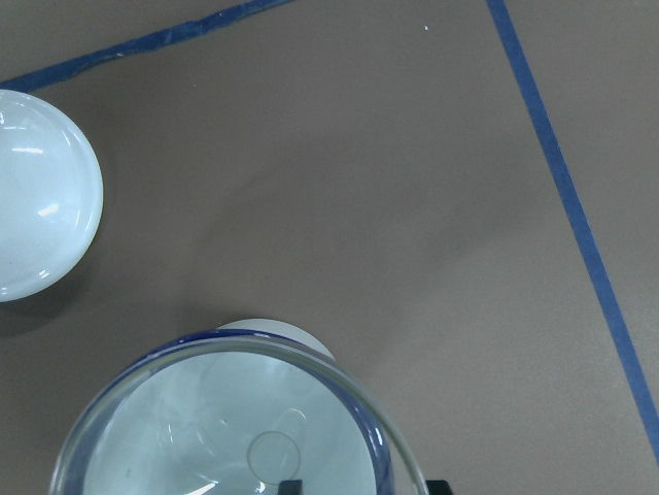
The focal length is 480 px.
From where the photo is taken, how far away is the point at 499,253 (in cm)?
26.1

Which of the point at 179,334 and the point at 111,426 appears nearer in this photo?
the point at 111,426

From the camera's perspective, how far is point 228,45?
0.849 feet

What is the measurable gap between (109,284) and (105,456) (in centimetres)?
9.7

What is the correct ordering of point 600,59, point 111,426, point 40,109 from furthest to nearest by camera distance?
point 600,59
point 40,109
point 111,426

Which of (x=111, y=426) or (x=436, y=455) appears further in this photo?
(x=436, y=455)

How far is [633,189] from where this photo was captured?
26.6cm

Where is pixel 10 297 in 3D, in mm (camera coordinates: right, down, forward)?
(-162, 24, 242)

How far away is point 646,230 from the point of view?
265 millimetres

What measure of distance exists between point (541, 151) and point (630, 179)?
0.05 metres

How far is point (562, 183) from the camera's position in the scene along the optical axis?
26.4 centimetres

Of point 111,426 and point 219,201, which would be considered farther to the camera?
point 219,201

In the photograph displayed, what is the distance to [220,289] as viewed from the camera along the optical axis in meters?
0.25

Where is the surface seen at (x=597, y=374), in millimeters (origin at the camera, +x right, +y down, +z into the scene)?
(146, 68, 260)

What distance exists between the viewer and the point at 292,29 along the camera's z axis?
0.26m

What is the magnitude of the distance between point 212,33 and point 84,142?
8.9 cm

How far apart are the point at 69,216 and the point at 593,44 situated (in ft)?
0.98

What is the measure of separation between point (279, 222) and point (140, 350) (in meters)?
0.10

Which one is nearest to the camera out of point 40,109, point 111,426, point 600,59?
point 111,426

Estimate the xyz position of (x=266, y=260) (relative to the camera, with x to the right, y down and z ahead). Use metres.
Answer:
(-0.034, 0.006, 0.255)

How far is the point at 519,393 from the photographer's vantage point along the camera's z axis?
10.16 inches

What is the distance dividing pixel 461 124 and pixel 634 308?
5.49 inches

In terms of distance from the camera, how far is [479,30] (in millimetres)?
266
